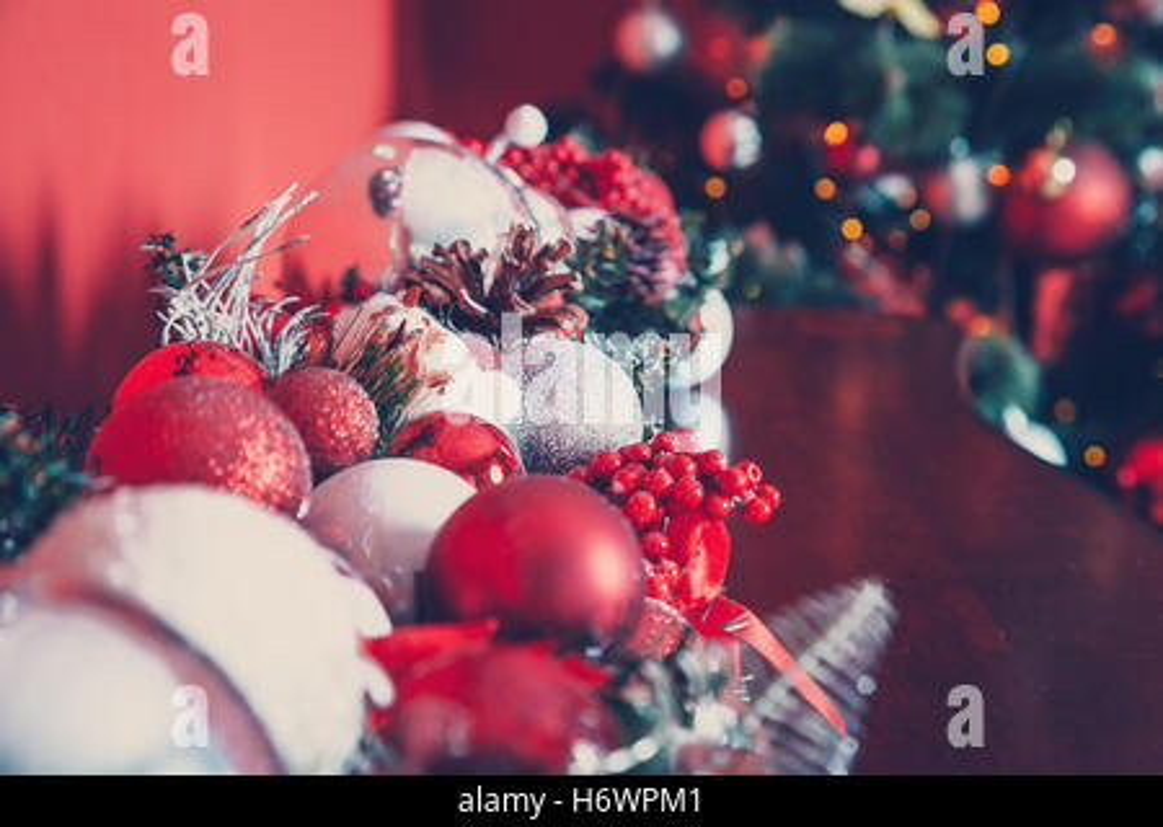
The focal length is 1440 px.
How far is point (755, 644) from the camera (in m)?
0.452
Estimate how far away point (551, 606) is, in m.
0.378
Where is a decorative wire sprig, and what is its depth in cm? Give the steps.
Location: (838, 670)
Endpoints: (792, 774), (864, 580)
Apparent size = √((864 − 792)² + (774 − 580)²) = 207 px
Physical size ≈ 6.7 cm
Depth = focal length × physical size / apparent size = 1440 × 6.7 / 207 = 46.6 cm
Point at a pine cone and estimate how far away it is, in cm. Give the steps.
Location: (500, 285)
Endpoints: (404, 277), (580, 288)
Apparent size = √((580 − 404)² + (288 − 277)²) = 176 px
Physical size ≈ 7.0 cm
Depth = focal length × physical size / apparent size = 1440 × 7.0 / 176 = 57.3 cm
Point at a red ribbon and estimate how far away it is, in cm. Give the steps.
Location: (766, 647)
Endpoints: (706, 606), (846, 727)
Apparent size = √((846 − 706)² + (727 − 606)²) = 185 px
Physical size ≈ 5.9 cm
Depth = focal length × physical size / apparent size = 1440 × 5.9 / 185 = 45.9 cm
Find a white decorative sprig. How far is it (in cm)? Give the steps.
Location: (233, 301)
Endpoints: (220, 342), (293, 184)
Apparent size = √((293 − 220)² + (342 − 184)²) = 174 px
Physical size ≈ 5.9 cm
Depth = focal length × physical size / apparent size = 1440 × 5.9 / 174 = 48.8 cm
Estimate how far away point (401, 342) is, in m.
0.502
